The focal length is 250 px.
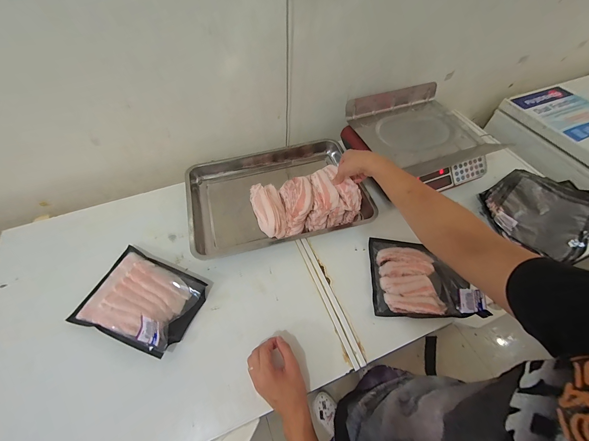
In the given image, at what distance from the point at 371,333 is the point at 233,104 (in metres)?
0.725

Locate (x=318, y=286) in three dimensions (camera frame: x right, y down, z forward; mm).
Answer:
(57, 158, 612)

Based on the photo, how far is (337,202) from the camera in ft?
2.127

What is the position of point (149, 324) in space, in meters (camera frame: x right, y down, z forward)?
(-0.287, 0.206, 0.506)

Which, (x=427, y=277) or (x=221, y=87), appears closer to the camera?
(x=427, y=277)

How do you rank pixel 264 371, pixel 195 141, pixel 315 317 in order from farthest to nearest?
pixel 195 141
pixel 315 317
pixel 264 371

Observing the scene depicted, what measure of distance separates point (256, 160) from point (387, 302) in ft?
2.015

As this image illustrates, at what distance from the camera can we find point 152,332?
0.507 m

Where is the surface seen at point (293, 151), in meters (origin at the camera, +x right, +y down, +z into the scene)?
(-0.003, -0.254, 0.935)

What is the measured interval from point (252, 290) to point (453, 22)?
1133 mm

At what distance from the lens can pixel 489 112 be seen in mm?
1167

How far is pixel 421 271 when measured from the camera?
0.612 metres

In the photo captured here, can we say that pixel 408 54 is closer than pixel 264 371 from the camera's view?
No

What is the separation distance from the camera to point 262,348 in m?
0.481

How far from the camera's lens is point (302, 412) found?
17.31 inches

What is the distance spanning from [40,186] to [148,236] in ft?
1.245

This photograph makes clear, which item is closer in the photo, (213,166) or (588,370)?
(588,370)

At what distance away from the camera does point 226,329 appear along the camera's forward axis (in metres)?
0.548

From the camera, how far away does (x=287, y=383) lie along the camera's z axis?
45.2 centimetres

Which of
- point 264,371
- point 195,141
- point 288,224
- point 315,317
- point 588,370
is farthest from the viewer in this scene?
point 195,141

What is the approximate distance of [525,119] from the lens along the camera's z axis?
1009mm

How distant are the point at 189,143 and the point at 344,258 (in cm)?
59.3

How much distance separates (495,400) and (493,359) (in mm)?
1494
